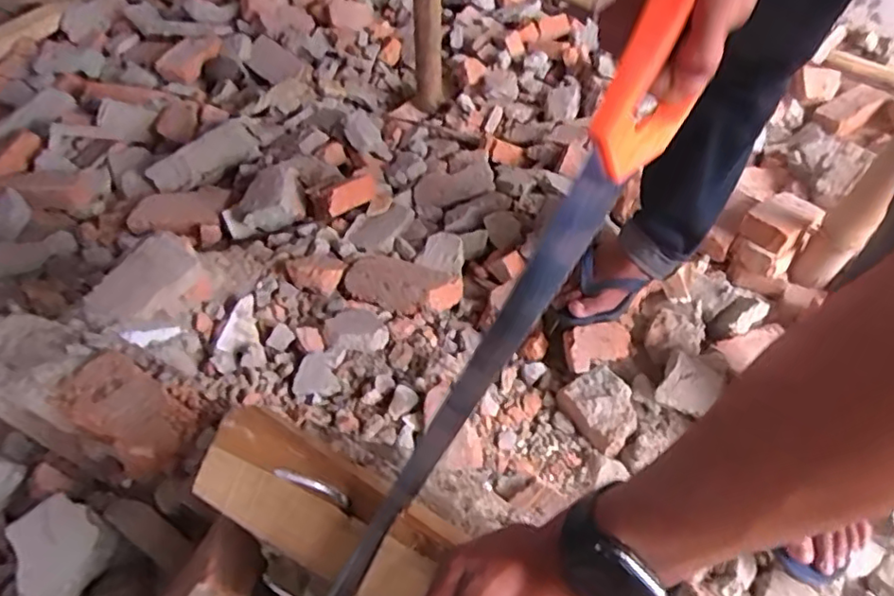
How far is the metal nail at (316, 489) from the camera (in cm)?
33.0
